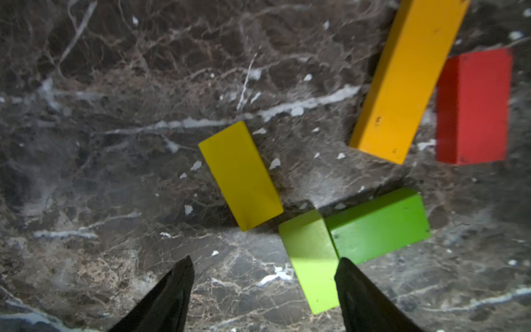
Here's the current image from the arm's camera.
Q: How far am I from the dark green block at 379,227, measured at the fingertips (millimeters)?
A: 79 millimetres
Q: Say whether the yellow block at 241,174 is less than 30 millimetres from the pincer tips.
A: Nope
Q: Quick check: fingertips to the light green block at 311,259, along the approach axis, how far (millimeters)?
A: 19 millimetres
Q: What lateral offset separates the light green block at 311,259 from the gripper's fingertips (millimeters)?
A: Right 33 millimetres
